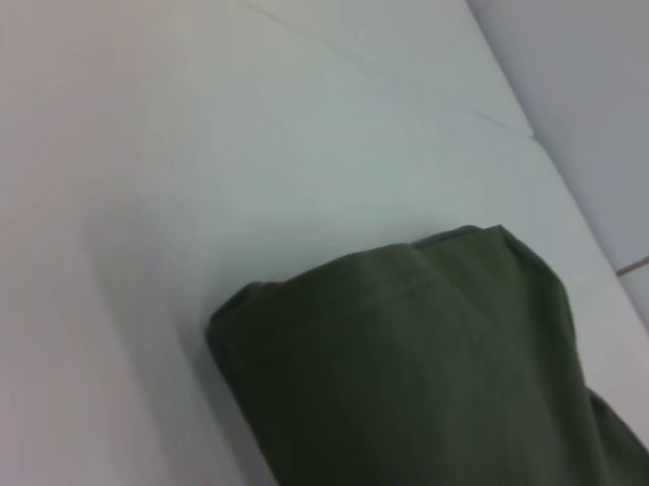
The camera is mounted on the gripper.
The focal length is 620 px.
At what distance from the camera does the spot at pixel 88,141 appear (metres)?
0.228 m.
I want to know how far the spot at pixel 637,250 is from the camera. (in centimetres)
Approximately 68.6 cm.
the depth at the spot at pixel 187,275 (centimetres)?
Looks like 22.9 cm.
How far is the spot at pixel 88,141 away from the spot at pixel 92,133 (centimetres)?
That's roughly 0.5 cm.
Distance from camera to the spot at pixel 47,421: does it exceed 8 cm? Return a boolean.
True
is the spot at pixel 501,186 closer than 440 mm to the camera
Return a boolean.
False
